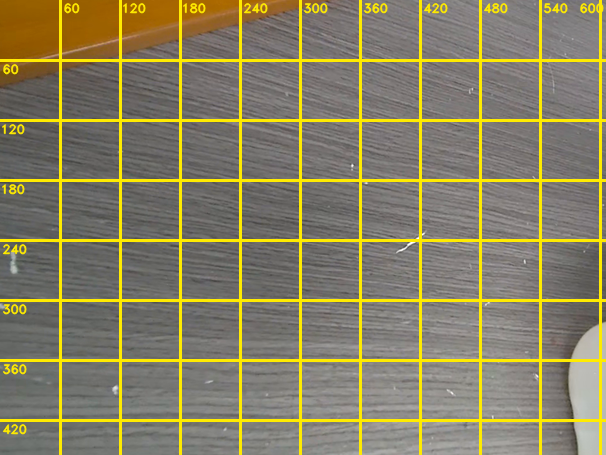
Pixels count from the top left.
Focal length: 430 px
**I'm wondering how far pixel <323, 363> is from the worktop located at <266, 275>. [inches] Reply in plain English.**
The distance of the worktop located at <266, 275> from pixel <323, 363> is about 2.1 inches.

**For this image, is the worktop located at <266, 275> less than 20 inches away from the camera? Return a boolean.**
true

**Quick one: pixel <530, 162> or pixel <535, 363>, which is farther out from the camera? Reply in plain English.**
Of the two, pixel <535, 363> and pixel <530, 162>, the farther is pixel <530, 162>.

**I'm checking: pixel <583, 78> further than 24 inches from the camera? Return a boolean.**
false

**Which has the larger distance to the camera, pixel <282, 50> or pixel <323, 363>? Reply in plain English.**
Seen from the camera, of pixel <282, 50> and pixel <323, 363> the further one is pixel <282, 50>.

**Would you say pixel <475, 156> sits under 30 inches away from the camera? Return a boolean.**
true

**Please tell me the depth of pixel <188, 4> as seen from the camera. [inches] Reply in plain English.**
The estimated depth of pixel <188, 4> from the camera is 10.7 inches.

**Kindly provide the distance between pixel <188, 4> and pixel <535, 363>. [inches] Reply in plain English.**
The Euclidean distance from pixel <188, 4> to pixel <535, 363> measures 11.2 inches.

